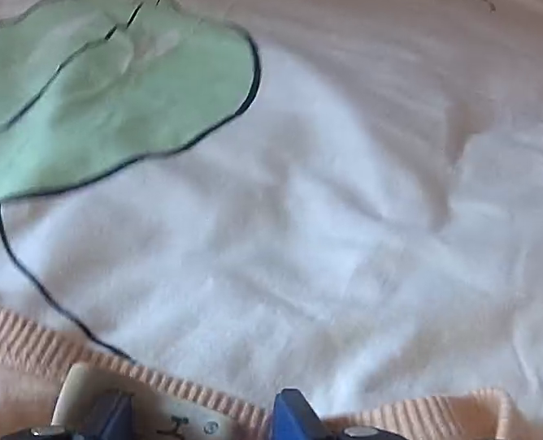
Question: Does the gap between the lens and the spot at <275, 62> exceed 10 centimetres?
Answer: yes

Question: Is the distance from the camera to the spot at <360, 95> greater than the distance to the spot at <424, 222>?
Answer: yes

Question: is the spot at <94, 438> behind the spot at <430, 122> depth-wise
Answer: no

Question: does the camera sit more than 20 centimetres from the spot at <514, 139>
Answer: yes

Question: Is the spot at <61, 81> more distant from the camera than 20 centimetres?
Answer: yes

Question: Now find how far the spot at <430, 122> is from the spot at <360, 95>. Tell me briefly.
Answer: They're about 3.7 centimetres apart.

